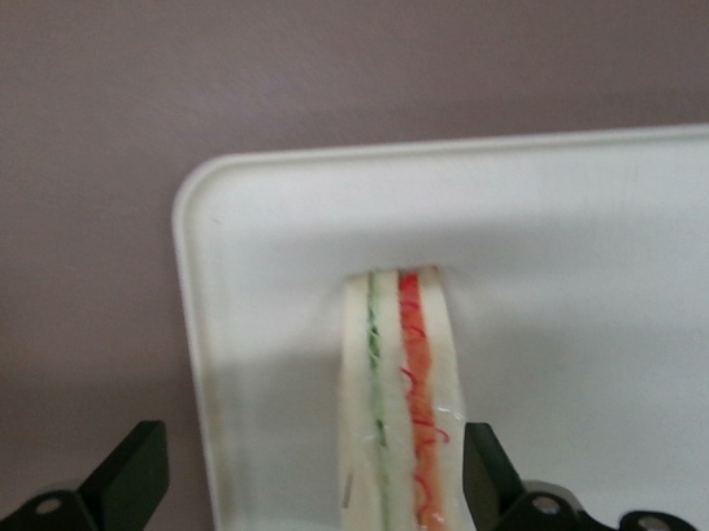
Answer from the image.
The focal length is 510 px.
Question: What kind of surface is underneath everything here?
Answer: A plain, brownish-mauve surface.

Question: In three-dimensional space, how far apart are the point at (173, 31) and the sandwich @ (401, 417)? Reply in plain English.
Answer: Roughly 0.210 m in a straight line.

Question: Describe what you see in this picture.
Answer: A layered sandwich, with green and orange-red fillings between slices of white bread, sits on a white tray with rounded corners. It seems to be in clear wrapping. The tray is on a plain brownish surface, and two dark gripper fingers show at the bottom of the view.

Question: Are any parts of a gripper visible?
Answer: Yes, two dark fingers.

